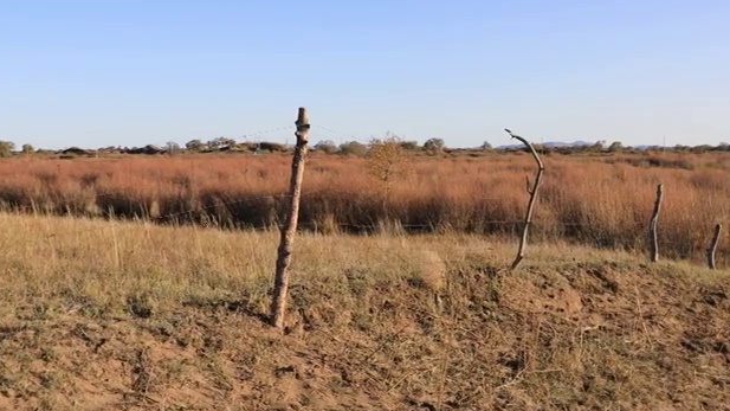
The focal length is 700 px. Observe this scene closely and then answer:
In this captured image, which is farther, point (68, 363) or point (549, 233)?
point (549, 233)

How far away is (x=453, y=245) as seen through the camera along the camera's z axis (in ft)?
34.2

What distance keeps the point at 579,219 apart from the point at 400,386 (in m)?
12.4

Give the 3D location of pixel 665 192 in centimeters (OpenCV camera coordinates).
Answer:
(719, -31, 1679)

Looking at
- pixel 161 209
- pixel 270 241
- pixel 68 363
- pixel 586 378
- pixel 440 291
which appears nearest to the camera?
pixel 68 363

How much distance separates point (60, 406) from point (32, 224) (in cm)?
748

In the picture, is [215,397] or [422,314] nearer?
[215,397]

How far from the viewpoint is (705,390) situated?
6.09 metres

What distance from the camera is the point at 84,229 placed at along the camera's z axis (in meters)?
10.6

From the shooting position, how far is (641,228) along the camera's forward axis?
50.2 feet

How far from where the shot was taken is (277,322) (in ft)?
19.4

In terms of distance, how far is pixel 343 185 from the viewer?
67.8ft

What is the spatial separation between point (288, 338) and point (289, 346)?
0.42ft

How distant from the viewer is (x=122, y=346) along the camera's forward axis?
5088mm

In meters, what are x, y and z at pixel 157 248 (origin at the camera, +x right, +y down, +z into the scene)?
(-2.84, 0.59, 9.69)

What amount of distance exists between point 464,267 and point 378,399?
2.70 meters

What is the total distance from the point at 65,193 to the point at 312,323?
1969 cm

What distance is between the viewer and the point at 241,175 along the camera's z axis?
24.7 metres

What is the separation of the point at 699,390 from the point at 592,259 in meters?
3.29

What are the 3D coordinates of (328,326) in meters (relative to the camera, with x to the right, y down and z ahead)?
(-0.32, 1.05, 6.12)

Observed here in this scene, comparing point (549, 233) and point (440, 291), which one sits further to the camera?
point (549, 233)

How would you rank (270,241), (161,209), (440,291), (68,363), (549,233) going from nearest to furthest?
(68,363) → (440,291) → (270,241) → (549,233) → (161,209)

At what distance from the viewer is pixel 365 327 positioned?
625 cm
